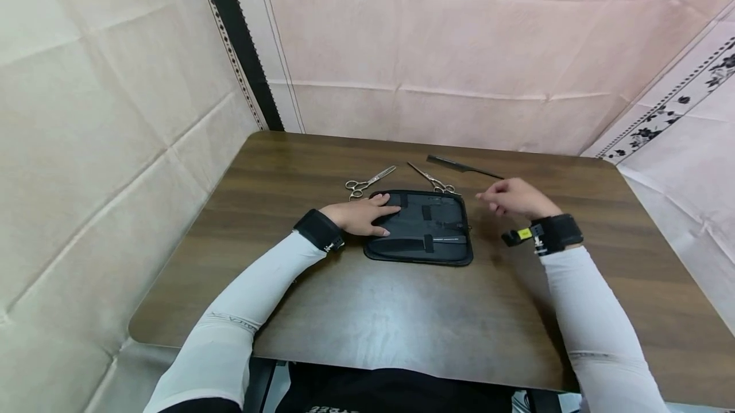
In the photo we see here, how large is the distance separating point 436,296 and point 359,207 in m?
0.23

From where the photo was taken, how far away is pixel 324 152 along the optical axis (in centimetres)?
74.3

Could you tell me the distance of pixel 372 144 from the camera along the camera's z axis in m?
0.77

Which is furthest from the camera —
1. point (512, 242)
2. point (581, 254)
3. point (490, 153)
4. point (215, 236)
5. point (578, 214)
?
point (490, 153)

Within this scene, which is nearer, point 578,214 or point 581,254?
point 581,254

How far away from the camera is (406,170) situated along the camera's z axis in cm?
68.9

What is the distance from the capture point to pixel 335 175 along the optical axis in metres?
0.67

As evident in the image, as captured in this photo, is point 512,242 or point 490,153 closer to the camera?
point 512,242

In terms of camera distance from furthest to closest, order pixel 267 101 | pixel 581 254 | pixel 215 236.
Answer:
pixel 267 101
pixel 215 236
pixel 581 254

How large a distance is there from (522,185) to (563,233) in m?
0.11

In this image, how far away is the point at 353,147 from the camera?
2.511 feet

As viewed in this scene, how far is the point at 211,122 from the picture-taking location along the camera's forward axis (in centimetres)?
60.8

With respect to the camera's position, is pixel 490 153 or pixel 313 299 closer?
pixel 313 299

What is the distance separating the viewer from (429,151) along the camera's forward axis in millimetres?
754

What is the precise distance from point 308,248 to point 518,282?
0.39 m

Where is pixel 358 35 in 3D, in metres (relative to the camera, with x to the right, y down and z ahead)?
(-0.023, -0.383, 0.548)

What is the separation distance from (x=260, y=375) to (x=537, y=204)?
57.5 centimetres

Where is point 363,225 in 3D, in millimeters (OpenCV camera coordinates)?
(-11, 37, 490)

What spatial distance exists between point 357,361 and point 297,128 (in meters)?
0.64

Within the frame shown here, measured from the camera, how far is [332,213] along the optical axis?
468mm

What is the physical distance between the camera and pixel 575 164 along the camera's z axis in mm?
744

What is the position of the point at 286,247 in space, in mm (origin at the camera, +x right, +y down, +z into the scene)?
(-131, 71, 433)

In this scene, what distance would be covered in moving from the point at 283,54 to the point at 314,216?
1.351ft
